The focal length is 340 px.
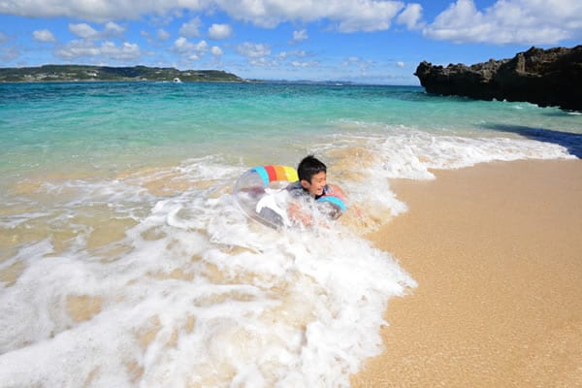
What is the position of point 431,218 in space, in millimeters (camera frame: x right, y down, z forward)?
(1895, 334, 4633)

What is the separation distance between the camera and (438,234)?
420 cm

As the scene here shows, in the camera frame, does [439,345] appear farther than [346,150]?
No

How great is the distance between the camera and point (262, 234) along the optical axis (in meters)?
3.98

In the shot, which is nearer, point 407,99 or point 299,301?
point 299,301

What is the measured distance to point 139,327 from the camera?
2.65 metres

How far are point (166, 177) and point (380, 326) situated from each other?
16.6ft

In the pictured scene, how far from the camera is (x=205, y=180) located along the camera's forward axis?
620cm

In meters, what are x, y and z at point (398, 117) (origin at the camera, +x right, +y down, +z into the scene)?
(5.39, -3.83, 17.22)

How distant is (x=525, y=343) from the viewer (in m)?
2.51

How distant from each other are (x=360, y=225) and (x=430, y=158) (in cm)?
429

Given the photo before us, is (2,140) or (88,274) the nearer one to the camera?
(88,274)

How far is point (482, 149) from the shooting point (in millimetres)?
8766

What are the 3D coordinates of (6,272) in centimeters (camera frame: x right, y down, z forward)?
(-285, 78, 343)

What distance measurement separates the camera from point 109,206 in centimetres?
504

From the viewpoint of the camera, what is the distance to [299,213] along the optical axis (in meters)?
4.03

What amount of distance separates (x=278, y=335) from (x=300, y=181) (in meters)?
2.12

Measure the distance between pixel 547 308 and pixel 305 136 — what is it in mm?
8563

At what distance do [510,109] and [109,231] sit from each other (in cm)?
2903

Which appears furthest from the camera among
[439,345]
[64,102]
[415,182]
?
[64,102]

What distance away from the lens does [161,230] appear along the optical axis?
4.21 meters

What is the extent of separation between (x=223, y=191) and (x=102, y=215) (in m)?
1.74

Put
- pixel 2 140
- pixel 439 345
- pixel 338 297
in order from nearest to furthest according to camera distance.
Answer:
pixel 439 345 < pixel 338 297 < pixel 2 140
